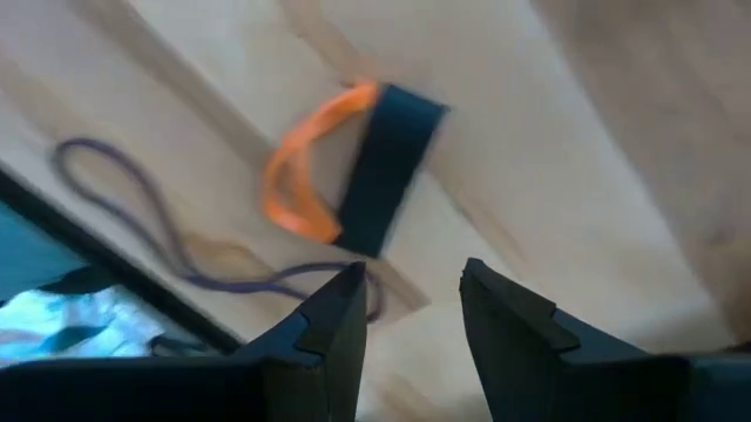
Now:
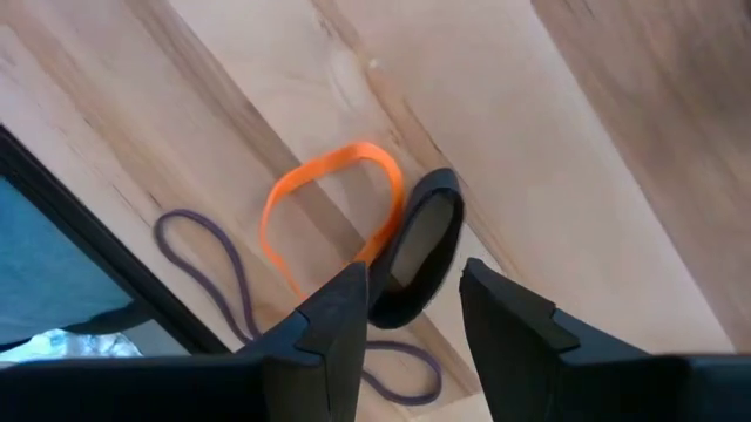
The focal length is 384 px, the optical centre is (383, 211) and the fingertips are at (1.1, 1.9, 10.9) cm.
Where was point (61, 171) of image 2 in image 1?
out of view
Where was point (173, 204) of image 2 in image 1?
[67, 132]
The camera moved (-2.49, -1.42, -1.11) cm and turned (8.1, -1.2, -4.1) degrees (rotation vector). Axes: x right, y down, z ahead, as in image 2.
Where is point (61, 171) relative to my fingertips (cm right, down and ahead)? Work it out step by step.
In image 1: out of view, so can't triangulate
Depth ~ 15.7 cm
Right of the camera = (x - centre x) * depth / focal length = (61 - 383) * 15.7 / 384 = -13.2 cm
Down from the camera = (y - centre y) * depth / focal length = (171 - 211) * 15.7 / 384 = -1.6 cm
From the fingertips = (right, down, depth) - fingertips = (-13.2, -1.6, 15.7) - (1.1, 1.9, 10.9) = (-14.3, -3.5, 4.8) cm
Would closing now pinch that exact spot? no
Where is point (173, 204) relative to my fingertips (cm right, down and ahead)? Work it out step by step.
In image 1: (67, 132)
Lens distortion: small
With the camera's turn undone = (67, 132) rotated by (-8.1, 1.2, 4.1) degrees = (91, 167)
Parallax in x = 91 - 173 = -82 px
Pixels from centre = 91 - 383 = -292 px
Depth = (focal length * move right - pixels from centre * move ahead) / parallax = (384 * (-2.49) - (-292) * (-1.11)) / (-82) = (-956.16 - 324.12) / (-82) = -1280.28 / (-82) = 15.6 cm
Right of the camera = (x - centre x) * depth / focal length = (173 - 383) * 15.6 / 384 = -8.5 cm
Down from the camera = (y - centre y) * depth / focal length = (204 - 211) * 15.6 / 384 = -0.3 cm
From the fingertips = (right, down, depth) - fingertips = (-8.5, -0.3, 15.6) - (1.1, 1.9, 10.9) = (-9.6, -2.2, 4.7) cm
Would closing now pinch that exact spot? no
